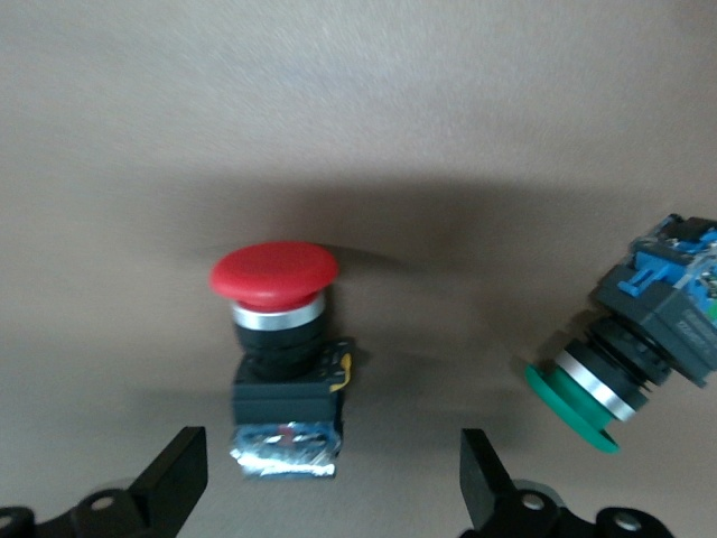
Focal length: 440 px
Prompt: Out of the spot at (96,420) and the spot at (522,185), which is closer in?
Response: The spot at (522,185).

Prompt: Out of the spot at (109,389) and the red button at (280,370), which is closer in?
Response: The red button at (280,370).

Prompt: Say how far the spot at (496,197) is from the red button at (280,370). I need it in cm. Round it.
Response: 9 centimeters.

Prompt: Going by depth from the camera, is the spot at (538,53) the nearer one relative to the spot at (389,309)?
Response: Yes.

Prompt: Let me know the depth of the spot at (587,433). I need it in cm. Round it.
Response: 14 centimeters.

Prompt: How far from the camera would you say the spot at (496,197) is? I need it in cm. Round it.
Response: 15 centimeters.

